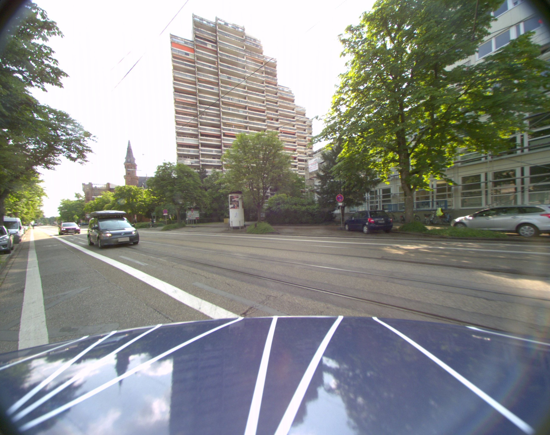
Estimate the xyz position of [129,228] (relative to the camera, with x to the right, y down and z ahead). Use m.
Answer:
(-9.31, 0.58, 12.24)

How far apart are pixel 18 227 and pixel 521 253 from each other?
123 feet

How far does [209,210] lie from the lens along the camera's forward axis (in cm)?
4316

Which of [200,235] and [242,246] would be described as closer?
[242,246]

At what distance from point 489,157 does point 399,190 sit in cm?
723

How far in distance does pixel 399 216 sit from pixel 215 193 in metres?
33.5

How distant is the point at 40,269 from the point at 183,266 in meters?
5.98

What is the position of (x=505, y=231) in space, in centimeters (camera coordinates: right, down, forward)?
(1053, 53, 887)

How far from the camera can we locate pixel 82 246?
45.8 feet

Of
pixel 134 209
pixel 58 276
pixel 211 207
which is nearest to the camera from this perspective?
pixel 58 276

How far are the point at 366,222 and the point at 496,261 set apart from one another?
6.18m

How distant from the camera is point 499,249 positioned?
23.8 ft

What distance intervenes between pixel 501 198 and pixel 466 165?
11.6 ft

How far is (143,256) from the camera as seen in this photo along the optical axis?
8.60 meters

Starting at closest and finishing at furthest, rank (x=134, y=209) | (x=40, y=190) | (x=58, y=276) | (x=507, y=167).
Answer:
(x=58, y=276), (x=507, y=167), (x=40, y=190), (x=134, y=209)

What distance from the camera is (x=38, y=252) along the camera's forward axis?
12668 mm

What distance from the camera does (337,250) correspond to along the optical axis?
9.01 metres

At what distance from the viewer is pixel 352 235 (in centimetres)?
1365

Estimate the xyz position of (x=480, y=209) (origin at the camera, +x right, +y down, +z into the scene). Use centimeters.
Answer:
(1661, -82, 1569)

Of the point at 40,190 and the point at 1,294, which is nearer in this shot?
the point at 1,294

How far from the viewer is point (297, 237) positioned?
609 inches

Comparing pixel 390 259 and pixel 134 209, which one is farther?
pixel 134 209

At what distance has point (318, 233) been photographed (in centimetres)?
1720
